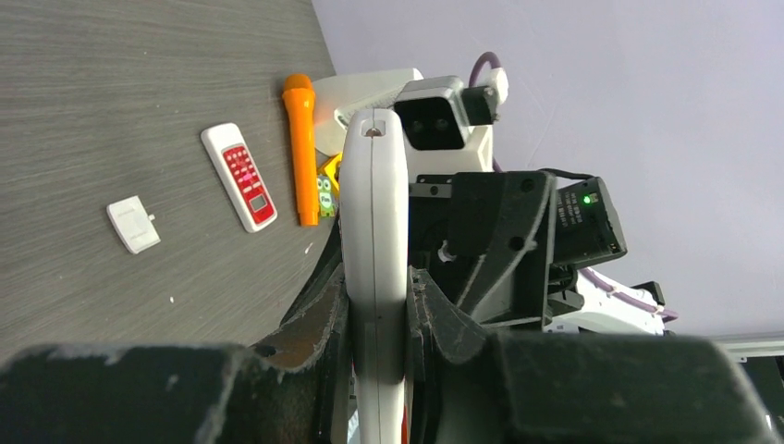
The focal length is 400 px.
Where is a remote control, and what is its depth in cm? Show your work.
Pixel: (374, 213)
Edge pixels: (344, 276), (408, 276)
Size in the image = 408 − 344 = 64 px
Actual size ≈ 1.7 cm
Distance = focal length × actual size ÷ size in the image = 400 × 1.7 ÷ 64 = 10.6 cm
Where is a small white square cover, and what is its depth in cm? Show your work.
Pixel: (134, 225)
Edge pixels: (123, 200), (147, 248)
Size in the image = √((147 − 123)² + (248 − 200)²) = 54 px
Actual size ≈ 4.9 cm
Distance = focal length × actual size ÷ size in the image = 400 × 4.9 ÷ 54 = 36.3 cm
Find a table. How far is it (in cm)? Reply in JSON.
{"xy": [140, 75], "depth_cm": 41.0}
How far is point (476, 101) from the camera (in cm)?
24.0
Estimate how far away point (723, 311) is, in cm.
74.6
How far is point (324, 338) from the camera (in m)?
0.082
